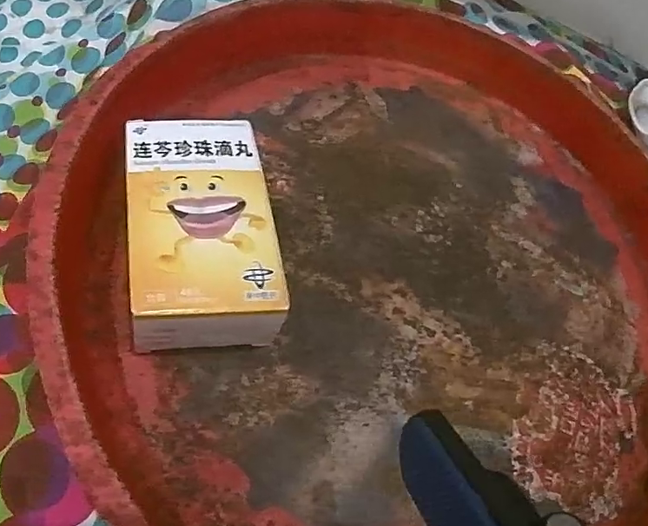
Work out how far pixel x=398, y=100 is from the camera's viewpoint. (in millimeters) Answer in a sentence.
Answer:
Pixel x=398, y=100 lies at roughly 289 millimeters from the camera.
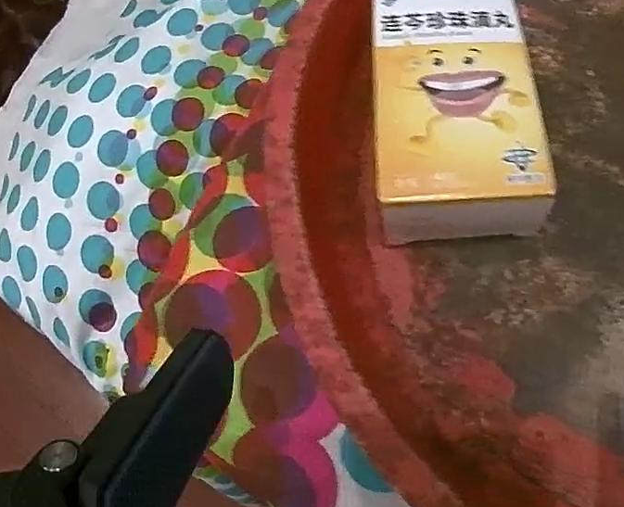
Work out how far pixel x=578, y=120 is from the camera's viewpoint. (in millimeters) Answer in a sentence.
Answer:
Pixel x=578, y=120 lies at roughly 188 millimeters from the camera.
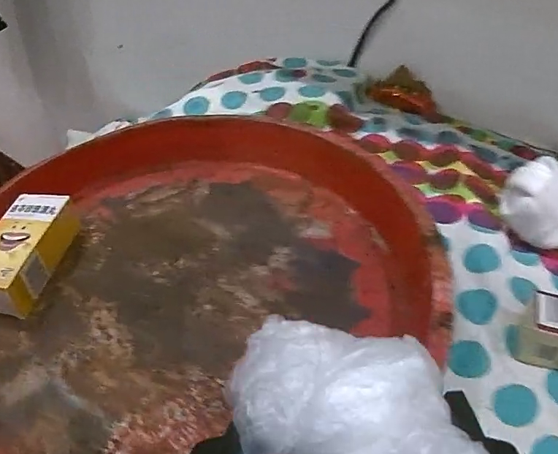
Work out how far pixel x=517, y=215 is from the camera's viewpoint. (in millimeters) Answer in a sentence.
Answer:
Pixel x=517, y=215 lies at roughly 256 millimeters from the camera.
